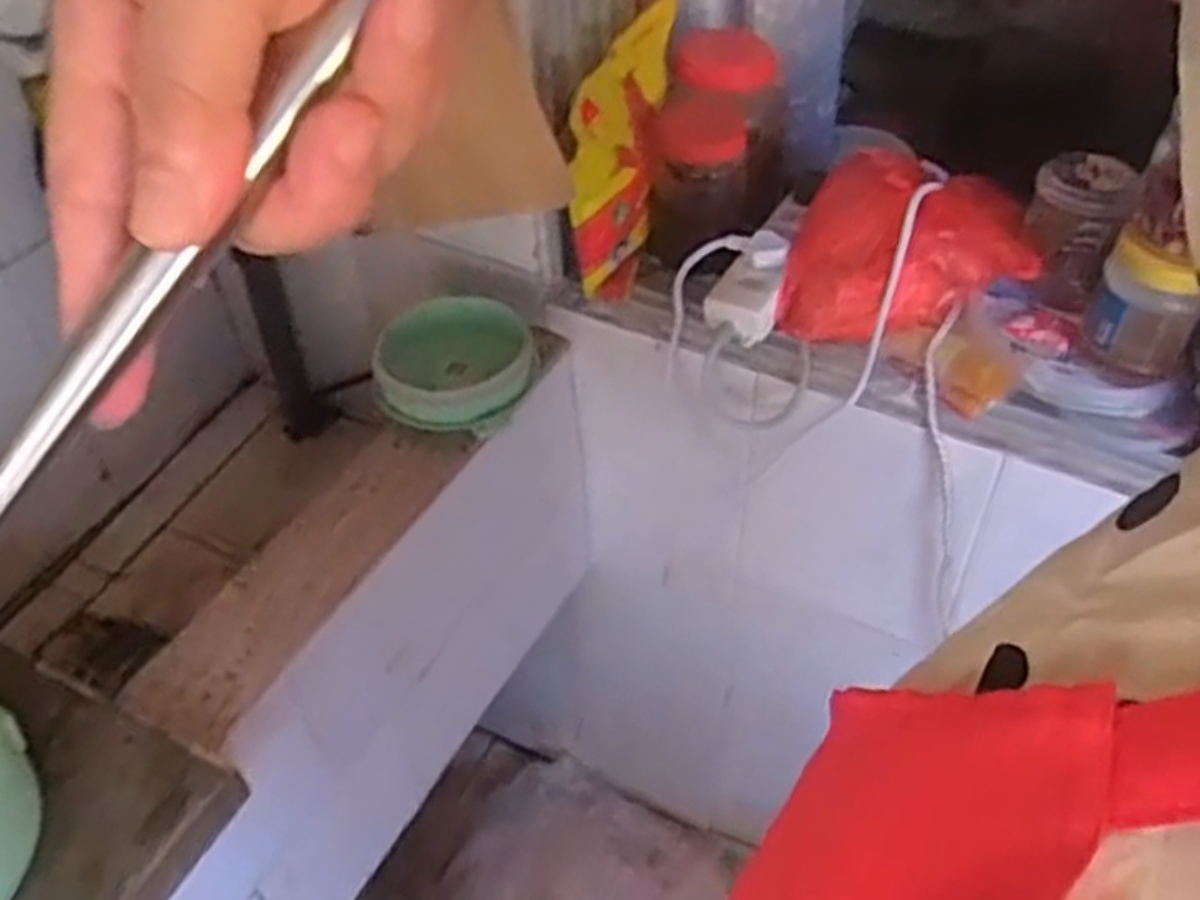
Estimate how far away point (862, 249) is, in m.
0.834
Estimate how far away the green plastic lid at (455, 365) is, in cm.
85.5
